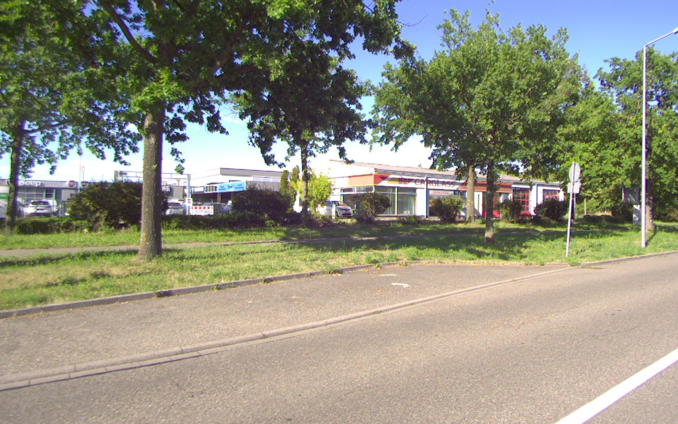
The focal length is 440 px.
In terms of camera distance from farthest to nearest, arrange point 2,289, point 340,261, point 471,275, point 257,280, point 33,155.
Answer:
point 33,155, point 340,261, point 471,275, point 257,280, point 2,289

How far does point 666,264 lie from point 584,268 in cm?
316

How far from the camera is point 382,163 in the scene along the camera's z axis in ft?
149

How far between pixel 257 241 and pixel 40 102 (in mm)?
8543

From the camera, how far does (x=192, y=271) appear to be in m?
9.02

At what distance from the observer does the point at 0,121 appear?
12764 mm

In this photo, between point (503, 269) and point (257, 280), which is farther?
point (503, 269)

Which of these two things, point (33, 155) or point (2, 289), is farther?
point (33, 155)

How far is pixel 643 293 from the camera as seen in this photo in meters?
8.13

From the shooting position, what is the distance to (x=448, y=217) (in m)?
29.1

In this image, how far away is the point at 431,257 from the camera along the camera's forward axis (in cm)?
1254

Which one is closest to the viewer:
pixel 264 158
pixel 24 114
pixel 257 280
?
pixel 257 280

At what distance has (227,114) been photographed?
71.9ft

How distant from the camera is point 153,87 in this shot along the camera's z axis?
350 inches

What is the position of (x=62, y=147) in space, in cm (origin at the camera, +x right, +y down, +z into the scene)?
(-921, -205, 1448)

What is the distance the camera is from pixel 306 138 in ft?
34.9

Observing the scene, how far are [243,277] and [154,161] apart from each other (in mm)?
3584

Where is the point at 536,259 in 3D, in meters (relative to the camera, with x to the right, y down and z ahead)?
(5.78, 1.34, 12.87)

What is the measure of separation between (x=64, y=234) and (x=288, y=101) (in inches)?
409

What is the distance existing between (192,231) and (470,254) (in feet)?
35.6

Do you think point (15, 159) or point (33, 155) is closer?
point (15, 159)

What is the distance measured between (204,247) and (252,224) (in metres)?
8.11

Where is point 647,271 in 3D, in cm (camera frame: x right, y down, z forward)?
(792, 145, 1130)
